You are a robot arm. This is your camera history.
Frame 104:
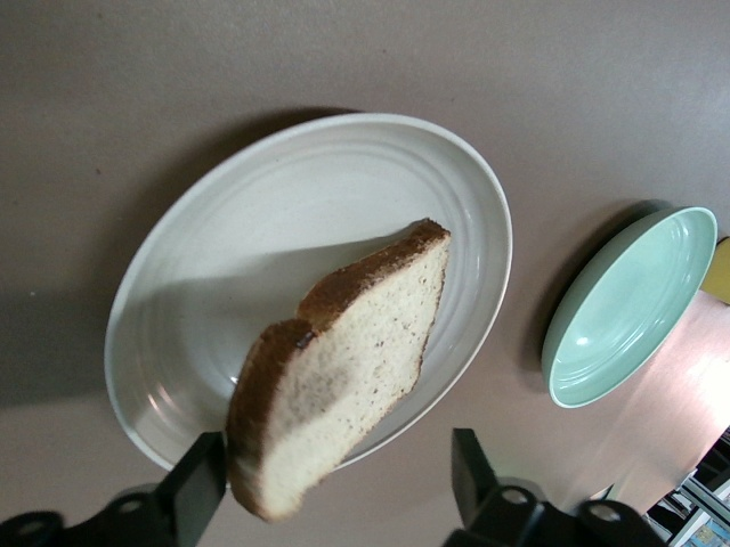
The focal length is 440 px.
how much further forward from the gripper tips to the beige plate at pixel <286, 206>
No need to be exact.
1 inch

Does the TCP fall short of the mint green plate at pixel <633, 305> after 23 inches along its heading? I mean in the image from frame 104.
no

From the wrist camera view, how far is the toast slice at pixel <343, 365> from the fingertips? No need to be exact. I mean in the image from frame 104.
1 inch

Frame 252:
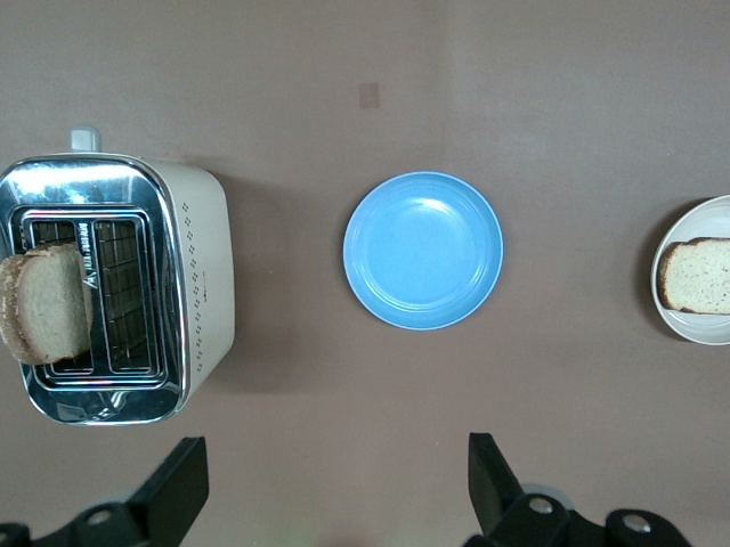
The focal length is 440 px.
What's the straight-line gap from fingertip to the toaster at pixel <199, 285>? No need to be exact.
12 inches

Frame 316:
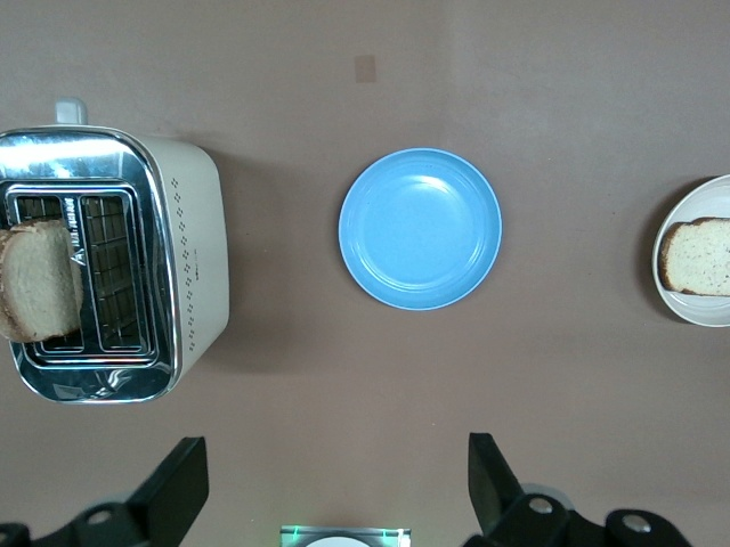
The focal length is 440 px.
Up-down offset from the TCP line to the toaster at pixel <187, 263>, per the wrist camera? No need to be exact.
up 2 inches

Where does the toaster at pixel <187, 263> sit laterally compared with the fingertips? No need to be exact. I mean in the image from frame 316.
left 6 inches

